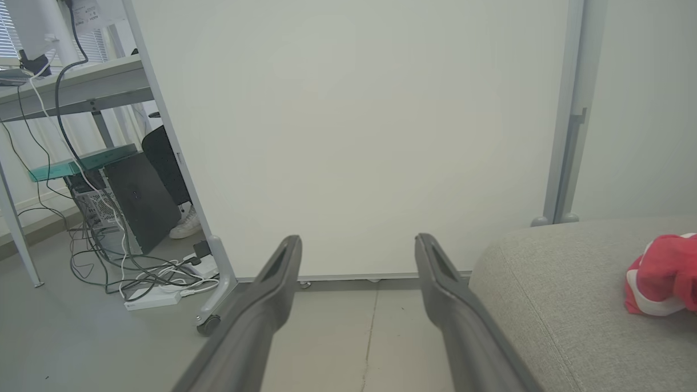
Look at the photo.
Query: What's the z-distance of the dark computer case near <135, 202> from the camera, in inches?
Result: About 50.6 in.
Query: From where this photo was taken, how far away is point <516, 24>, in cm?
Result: That's 55.0 cm.
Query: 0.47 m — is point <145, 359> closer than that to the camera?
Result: nope
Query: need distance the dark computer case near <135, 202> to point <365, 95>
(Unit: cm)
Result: 122.4 cm or so.
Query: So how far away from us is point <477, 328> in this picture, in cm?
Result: Roughly 7.0 cm from the viewpoint.
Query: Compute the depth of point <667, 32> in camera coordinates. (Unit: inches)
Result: I'd say 20.2 in.
